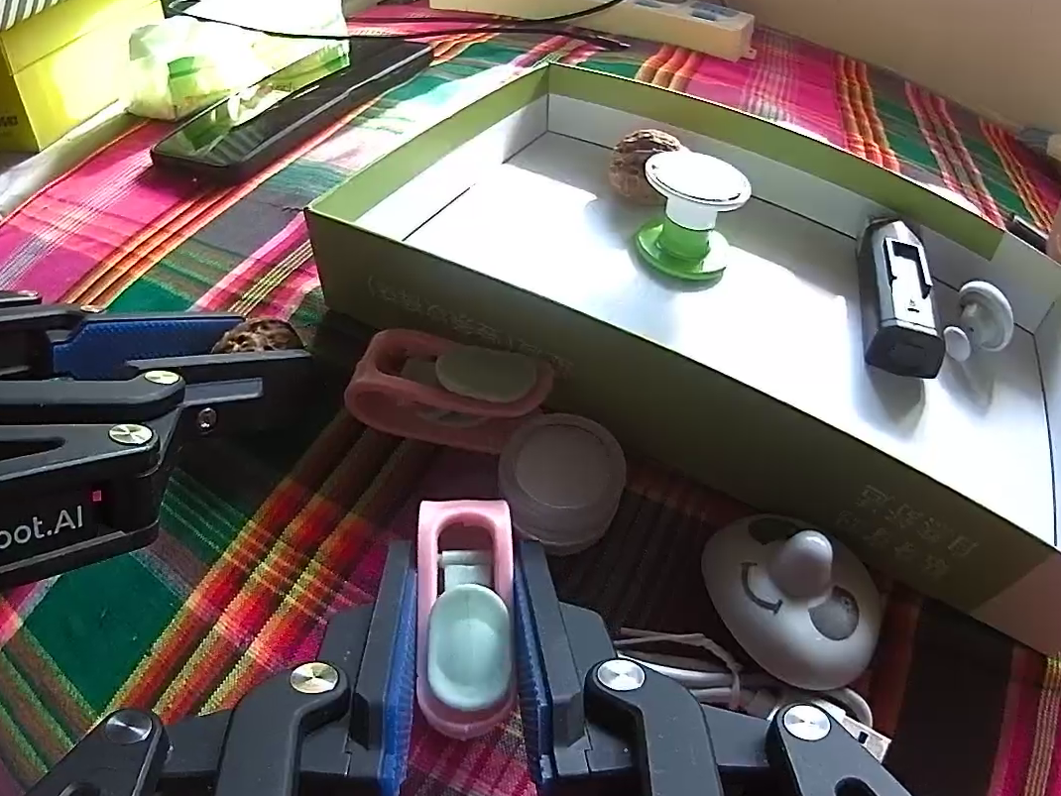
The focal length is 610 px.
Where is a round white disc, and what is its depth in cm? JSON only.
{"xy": [561, 476], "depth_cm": 12.7}
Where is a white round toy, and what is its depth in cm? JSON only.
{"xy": [789, 599], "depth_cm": 9.9}
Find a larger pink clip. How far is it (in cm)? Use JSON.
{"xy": [453, 385], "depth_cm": 13.5}
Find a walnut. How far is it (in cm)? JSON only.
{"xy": [265, 334], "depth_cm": 15.0}
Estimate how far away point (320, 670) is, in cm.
8.1
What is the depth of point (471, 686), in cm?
9.6
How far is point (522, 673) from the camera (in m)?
0.09
